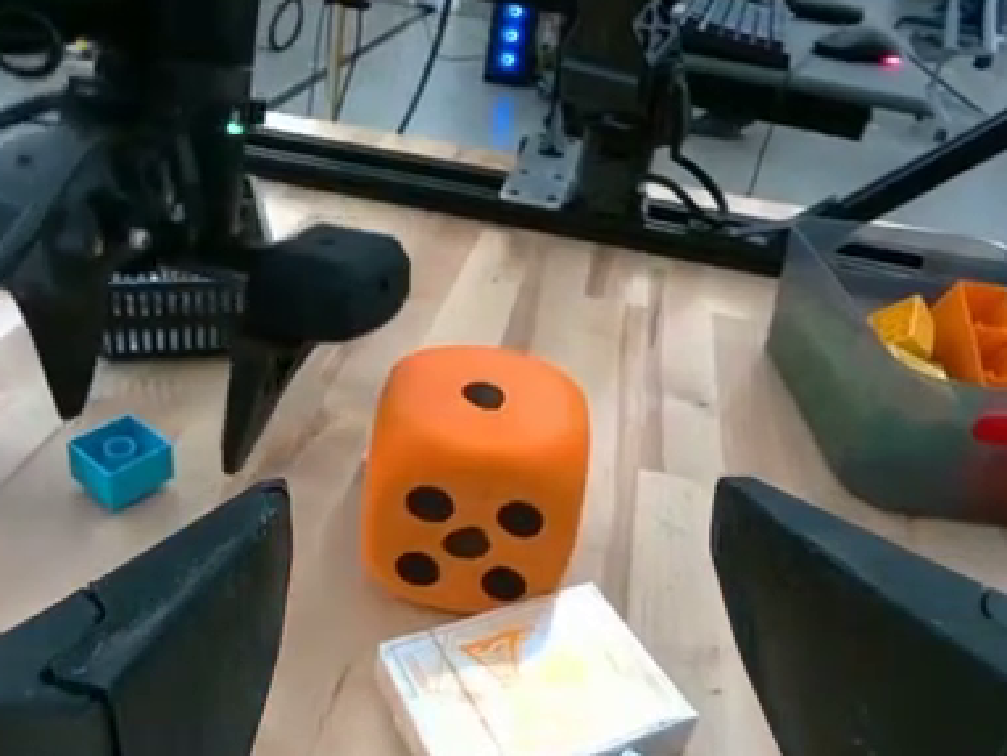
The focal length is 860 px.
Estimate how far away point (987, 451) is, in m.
0.39
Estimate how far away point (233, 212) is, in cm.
32.4
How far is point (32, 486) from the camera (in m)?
0.37
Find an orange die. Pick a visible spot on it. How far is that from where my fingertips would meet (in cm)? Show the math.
Where the fingertips would meet: pixel (511, 512), depth ~ 11.0 cm
Orange die: pixel (481, 430), depth ~ 30.6 cm
Ahead = object depth - fingertip depth = 30.6 - 11.0 = 19.6 cm
Right of the fingertips ~ 0.7 cm
Down from the fingertips ~ 0.5 cm
Straight-line distance = sqrt(ahead**2 + right**2 + down**2) = sqrt(19.6**2 + 0.7**2 + 0.5**2) = 19.6 cm
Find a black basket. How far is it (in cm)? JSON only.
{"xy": [175, 312], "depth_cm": 44.7}
